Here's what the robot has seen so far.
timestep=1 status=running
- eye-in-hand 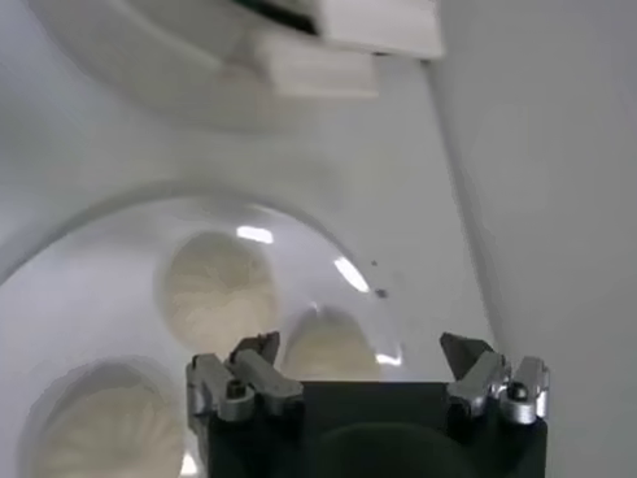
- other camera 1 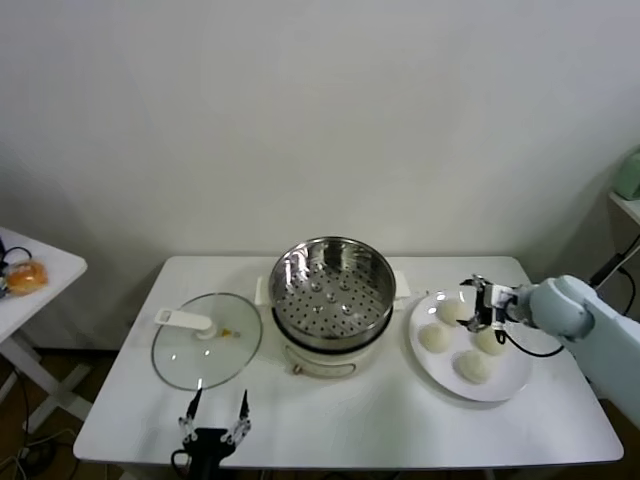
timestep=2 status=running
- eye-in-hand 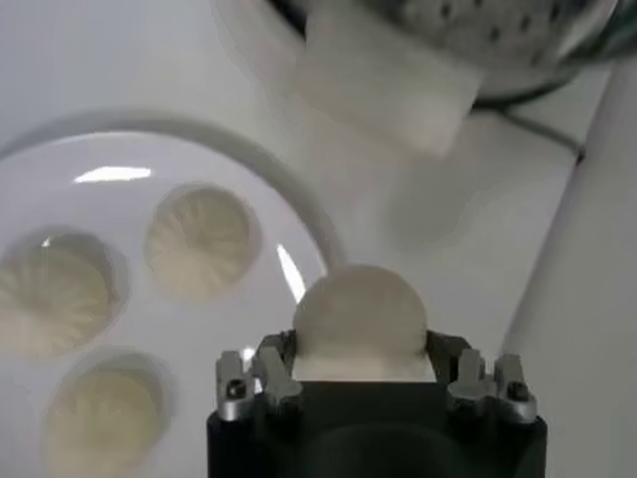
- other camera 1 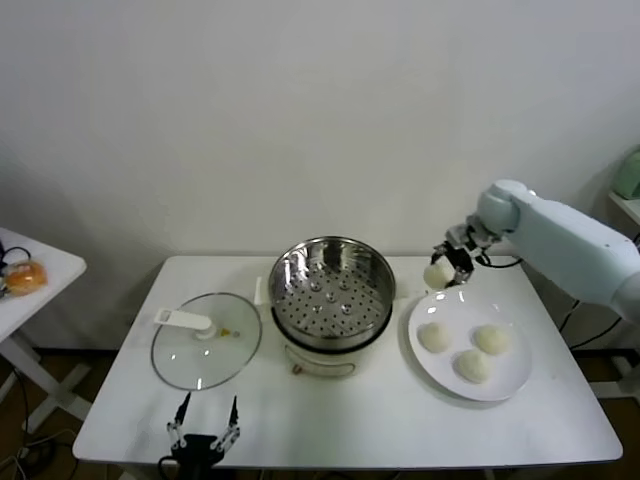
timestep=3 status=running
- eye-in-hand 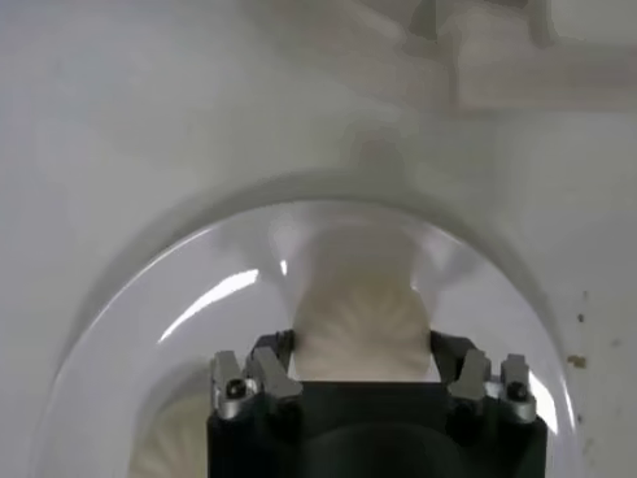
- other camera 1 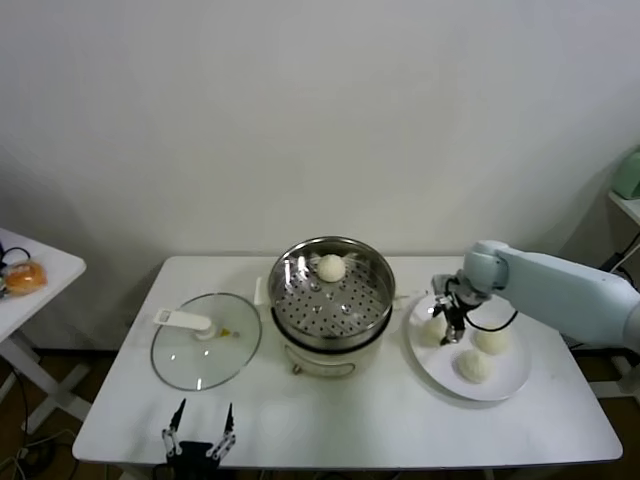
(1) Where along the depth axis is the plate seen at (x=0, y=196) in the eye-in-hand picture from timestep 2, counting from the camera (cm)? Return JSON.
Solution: {"result_cm": 32.5}
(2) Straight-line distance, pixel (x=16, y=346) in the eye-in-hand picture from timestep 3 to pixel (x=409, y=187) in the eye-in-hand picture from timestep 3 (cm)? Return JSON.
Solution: {"result_cm": 25.8}
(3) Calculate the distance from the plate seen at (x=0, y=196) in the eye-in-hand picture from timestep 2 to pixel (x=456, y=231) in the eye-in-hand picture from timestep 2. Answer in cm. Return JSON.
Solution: {"result_cm": 39.5}
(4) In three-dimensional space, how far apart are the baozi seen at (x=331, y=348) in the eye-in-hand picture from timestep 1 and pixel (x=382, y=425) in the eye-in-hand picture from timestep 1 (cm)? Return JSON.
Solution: {"result_cm": 21.2}
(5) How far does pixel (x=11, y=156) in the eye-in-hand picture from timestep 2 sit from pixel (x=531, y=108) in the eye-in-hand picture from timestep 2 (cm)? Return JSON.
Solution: {"result_cm": 49.1}
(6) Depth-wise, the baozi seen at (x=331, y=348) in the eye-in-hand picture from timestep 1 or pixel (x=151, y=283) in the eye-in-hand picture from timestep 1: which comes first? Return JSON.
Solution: {"result": "pixel (x=151, y=283) in the eye-in-hand picture from timestep 1"}
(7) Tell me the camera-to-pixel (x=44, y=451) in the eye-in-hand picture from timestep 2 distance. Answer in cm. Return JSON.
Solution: {"result_cm": 35.0}
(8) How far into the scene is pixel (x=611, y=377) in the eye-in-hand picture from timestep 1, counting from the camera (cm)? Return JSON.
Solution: {"result_cm": 39.8}
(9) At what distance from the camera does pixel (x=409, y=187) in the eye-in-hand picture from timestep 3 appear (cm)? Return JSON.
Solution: {"result_cm": 27.7}
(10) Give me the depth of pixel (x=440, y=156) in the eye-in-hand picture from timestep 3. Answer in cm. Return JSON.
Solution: {"result_cm": 27.9}
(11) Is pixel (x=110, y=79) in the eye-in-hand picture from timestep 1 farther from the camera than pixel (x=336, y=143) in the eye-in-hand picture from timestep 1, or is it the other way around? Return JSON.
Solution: {"result": "pixel (x=336, y=143) in the eye-in-hand picture from timestep 1"}
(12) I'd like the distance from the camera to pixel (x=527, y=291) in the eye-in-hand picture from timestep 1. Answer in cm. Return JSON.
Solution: {"result_cm": 47.2}
